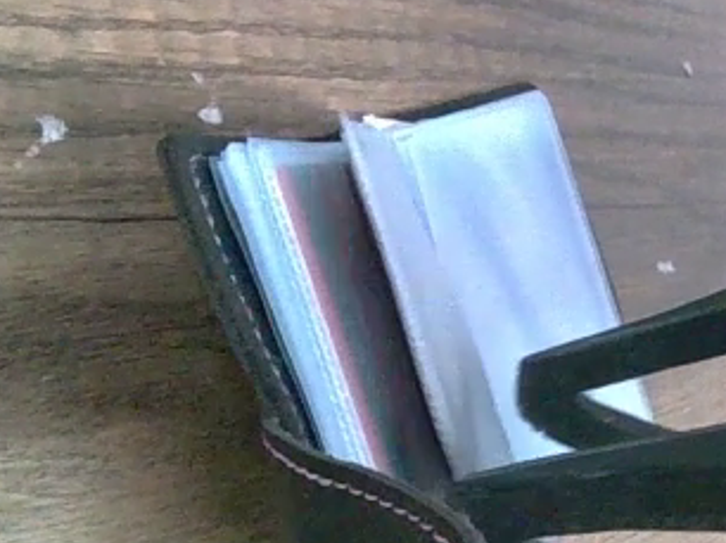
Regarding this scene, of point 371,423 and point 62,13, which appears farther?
point 62,13

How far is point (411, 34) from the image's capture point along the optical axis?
9.26 inches

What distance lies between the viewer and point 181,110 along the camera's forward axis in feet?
0.627

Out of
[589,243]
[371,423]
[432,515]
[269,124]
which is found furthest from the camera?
[589,243]

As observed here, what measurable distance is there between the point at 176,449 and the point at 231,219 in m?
0.055

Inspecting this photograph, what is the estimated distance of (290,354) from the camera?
14.5cm

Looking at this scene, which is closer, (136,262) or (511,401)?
(136,262)

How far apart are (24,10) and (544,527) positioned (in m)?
0.128

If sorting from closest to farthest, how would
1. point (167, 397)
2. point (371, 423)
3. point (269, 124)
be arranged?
point (371, 423) → point (167, 397) → point (269, 124)

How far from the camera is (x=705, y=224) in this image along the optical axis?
1.006 ft

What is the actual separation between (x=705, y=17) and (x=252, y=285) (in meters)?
0.254

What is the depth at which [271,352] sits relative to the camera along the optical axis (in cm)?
14.5

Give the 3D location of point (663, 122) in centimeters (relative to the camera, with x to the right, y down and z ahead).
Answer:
(9.9, -5.0, 30.0)

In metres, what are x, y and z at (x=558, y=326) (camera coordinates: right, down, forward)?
(0.051, 0.014, 0.240)

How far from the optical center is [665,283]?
11.23 inches

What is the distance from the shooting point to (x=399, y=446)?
158mm

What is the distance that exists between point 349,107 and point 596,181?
91 mm

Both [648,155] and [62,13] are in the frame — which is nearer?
[62,13]

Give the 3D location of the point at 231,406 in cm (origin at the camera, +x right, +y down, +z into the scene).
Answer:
(-2.5, 2.7, 18.5)

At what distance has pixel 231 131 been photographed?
0.647 ft

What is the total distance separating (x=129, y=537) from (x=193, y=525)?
0.013 metres

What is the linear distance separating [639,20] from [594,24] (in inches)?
1.08

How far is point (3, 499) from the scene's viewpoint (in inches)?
6.18
